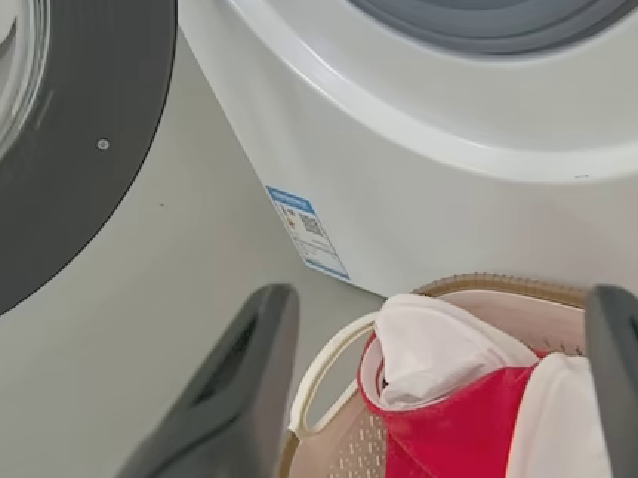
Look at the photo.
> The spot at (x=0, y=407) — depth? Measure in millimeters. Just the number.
841
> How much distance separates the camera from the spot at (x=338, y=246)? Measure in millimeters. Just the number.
683
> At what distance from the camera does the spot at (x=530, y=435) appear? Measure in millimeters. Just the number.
400
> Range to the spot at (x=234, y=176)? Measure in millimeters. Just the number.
1045
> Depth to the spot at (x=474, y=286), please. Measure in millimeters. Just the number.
502
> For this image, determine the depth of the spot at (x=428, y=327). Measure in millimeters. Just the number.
460
